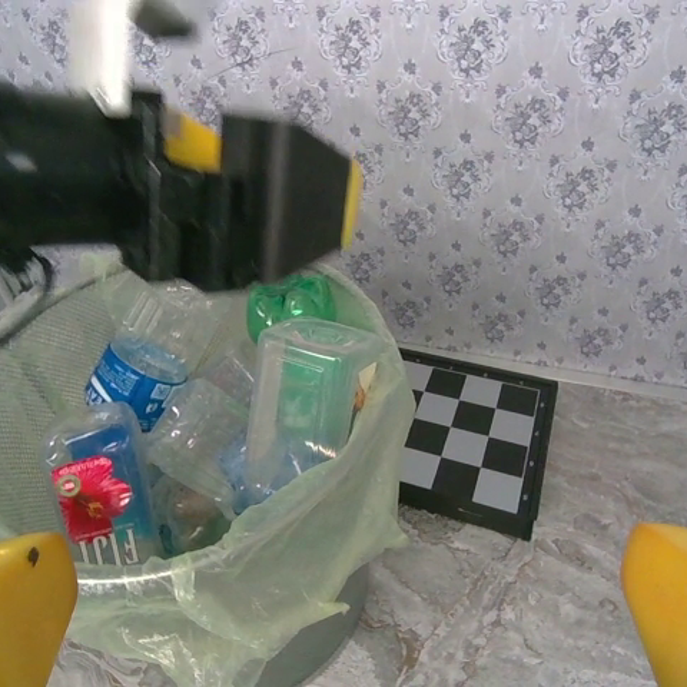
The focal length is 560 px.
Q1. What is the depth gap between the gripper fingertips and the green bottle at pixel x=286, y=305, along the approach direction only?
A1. 26.6 cm.

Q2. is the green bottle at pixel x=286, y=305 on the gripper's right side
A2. No.

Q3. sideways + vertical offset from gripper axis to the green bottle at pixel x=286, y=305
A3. Left by 3.6 cm, down by 5.9 cm.

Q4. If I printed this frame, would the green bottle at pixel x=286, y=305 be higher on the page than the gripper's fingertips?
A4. Yes.

